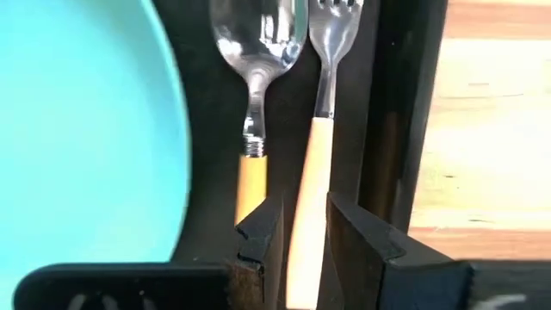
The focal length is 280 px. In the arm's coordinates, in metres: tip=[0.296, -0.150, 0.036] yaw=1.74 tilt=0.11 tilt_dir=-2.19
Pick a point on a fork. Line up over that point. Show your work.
Fork: pixel (312, 172)
Spot straight below the gripper: (306, 172)
Error right in the picture ≈ 0.002 m
Error up in the picture ≈ 0.001 m
Picture right, in the arm's axes = (cos(yaw), sin(yaw)) = (cos(1.74), sin(1.74)) = (-0.168, 0.986)
Picture up, in the arm's axes = (-sin(yaw), cos(yaw)) = (-0.986, -0.168)
Move = error right × picture right + error up × picture up = 0.002 × (-0.168, 0.986) + 0.001 × (-0.986, -0.168) = (-0.001, 0.002) m
Target = tip + move = (0.296, -0.150) + (-0.001, 0.002) = (0.295, -0.148) m
Distance to move = √((-0.001)² + 0.002²) = 0.002 m
Lined up to begin with (within 0.02 m)? 0.002 < 0.02, so yes
